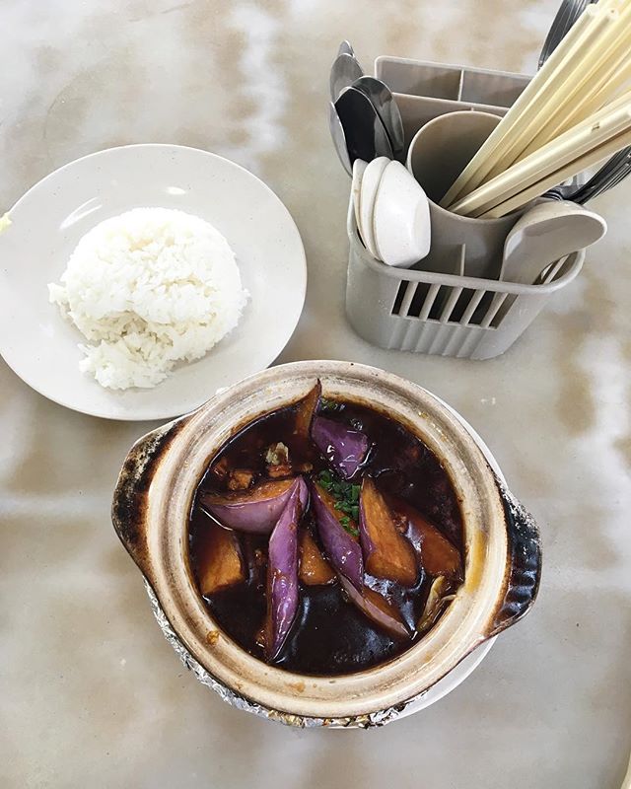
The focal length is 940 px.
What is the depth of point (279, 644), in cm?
53.2
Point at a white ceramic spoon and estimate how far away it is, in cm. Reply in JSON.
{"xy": [547, 238], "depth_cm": 57.3}
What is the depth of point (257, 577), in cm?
55.0
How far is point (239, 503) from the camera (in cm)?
54.7
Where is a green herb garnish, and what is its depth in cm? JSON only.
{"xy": [342, 498], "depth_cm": 56.4}
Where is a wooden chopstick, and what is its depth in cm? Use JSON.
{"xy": [522, 107], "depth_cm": 54.3}
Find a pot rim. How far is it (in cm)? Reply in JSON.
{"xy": [191, 607], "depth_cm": 52.8}
